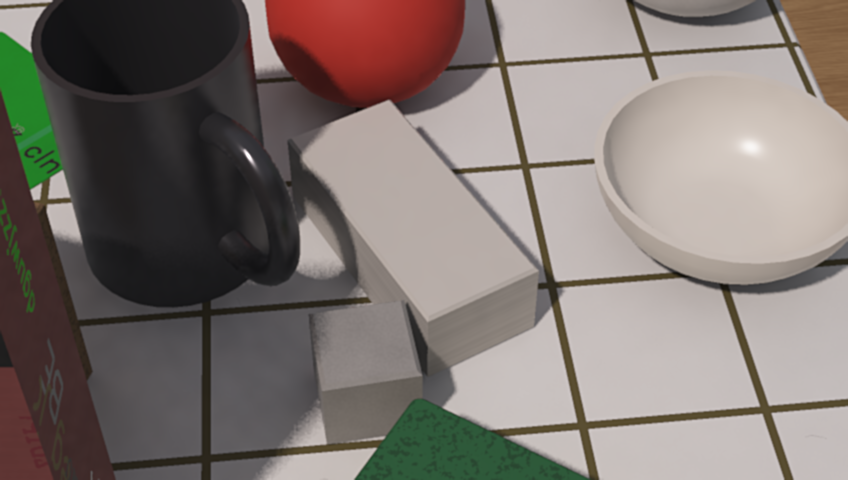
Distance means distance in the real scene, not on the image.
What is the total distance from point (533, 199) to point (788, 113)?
0.097 metres

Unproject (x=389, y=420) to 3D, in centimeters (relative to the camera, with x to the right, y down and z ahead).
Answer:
(-1.1, 5.6, 42.9)

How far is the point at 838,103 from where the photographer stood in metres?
1.514

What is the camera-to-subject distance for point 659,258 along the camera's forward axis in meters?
0.460

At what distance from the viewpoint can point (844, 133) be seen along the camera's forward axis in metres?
0.486

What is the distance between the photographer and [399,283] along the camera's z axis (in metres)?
0.440

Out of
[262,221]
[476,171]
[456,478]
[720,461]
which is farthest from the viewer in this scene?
[476,171]

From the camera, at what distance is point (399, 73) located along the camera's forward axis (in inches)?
19.86

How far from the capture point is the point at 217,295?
0.474 meters

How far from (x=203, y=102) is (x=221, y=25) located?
0.159 ft

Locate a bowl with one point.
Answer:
(726, 175)

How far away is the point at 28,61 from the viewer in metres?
0.559

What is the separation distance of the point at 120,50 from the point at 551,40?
0.611 feet

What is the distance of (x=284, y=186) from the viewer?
413 mm

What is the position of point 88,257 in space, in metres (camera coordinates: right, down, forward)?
(-0.115, 0.006, 0.477)

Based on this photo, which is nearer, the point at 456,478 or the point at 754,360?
the point at 456,478

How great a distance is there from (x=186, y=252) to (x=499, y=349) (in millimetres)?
108

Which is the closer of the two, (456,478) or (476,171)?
(456,478)

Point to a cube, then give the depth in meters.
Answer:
[364,369], 0.416 meters
